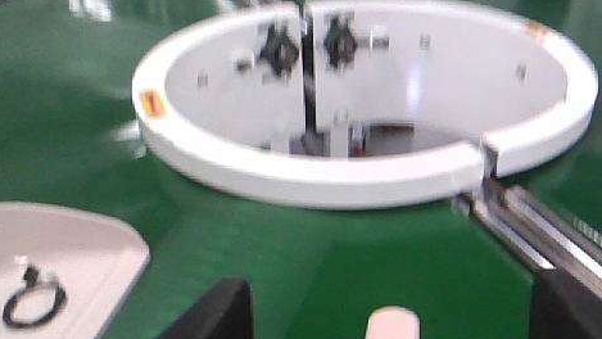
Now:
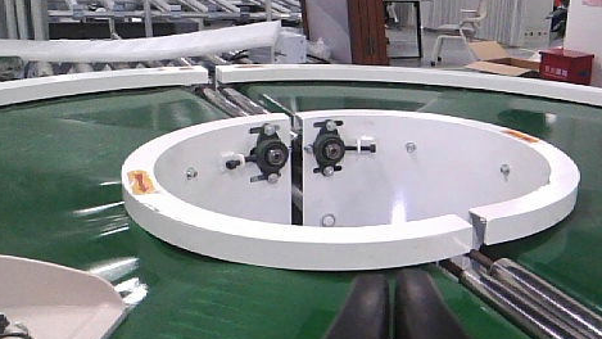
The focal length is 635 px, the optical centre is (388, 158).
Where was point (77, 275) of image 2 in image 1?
[97, 221]
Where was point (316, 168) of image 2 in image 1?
[327, 65]
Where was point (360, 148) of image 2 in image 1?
[372, 43]
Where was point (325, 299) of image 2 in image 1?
[339, 239]
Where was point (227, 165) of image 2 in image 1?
[238, 67]
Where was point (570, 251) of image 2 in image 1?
[581, 176]
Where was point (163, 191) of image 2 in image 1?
[175, 114]
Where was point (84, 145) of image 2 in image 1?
[90, 47]
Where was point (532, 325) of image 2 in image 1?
[536, 263]
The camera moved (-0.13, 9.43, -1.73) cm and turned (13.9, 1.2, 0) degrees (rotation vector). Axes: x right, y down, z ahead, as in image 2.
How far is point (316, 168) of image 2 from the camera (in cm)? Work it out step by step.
Match in image 1: (327, 65)
Lens distortion: small
Corrected for the turn = (327, 65) rotated by (-13.9, -1.2, 0) degrees = (314, 220)
Disparity in y = 220 − 168 = 52 px
Pixels from centre = 220 − 158 = 62 px
Depth = (focal length × move down − pixels from centre × move ahead) / disparity = (635 × 9.43 − 62 × (-1.73)) / 52 = (5988.05 − (-107.26)) / 52 = 6095.31 / 52 = 117.2 cm
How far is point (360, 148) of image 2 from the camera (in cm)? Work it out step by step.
Match in image 1: (372, 43)
Lens distortion: small
Corrected for the turn = (372, 43) rotated by (-13.9, -1.2, 0) degrees = (359, 198)
Disparity in y = 198 − 148 = 50 px
Pixels from centre = 198 − 158 = 40 px
Depth = (focal length × move down − pixels from centre × move ahead) / disparity = (635 × 9.43 − 40 × (-1.73)) / 50 = (5988.05 − (-69.2)) / 50 = 6057.25 / 50 = 121.1 cm
